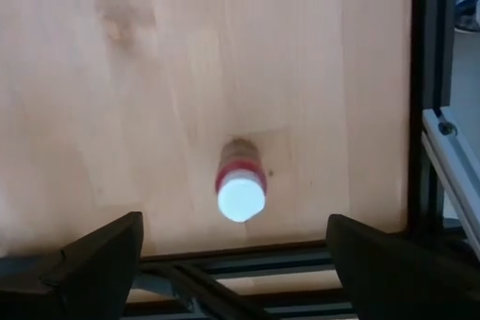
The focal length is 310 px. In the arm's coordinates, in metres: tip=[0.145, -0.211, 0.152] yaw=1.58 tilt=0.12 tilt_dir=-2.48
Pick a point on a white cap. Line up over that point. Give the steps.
White cap: pixel (241, 196)
Where the gripper would land: (232, 175)
Gap right in the picture ~ 0.006 m
Gap up in the picture ~ -0.010 m
Picture right, in the arm's axes = (cos(yaw), sin(yaw)) = (cos(1.58), sin(1.58)) = (-0.009, 1.000)
Picture up, in the arm's axes = (-sin(yaw), cos(yaw)) = (-1.000, -0.009)
Move = gap right * picture right + gap up * picture up = 0.006 * (-0.009, 1.000) + (-0.010) * (-1.000, -0.009) = (0.010, 0.006) m
New position = tip + move = (0.145, -0.211) + (0.010, 0.006) = (0.155, -0.205) m
Distance to move = sqrt(0.010**2 + 0.006**2) = 0.012 m
Already lined up (within 0.02 m)? 0.012 < 0.02, so yes
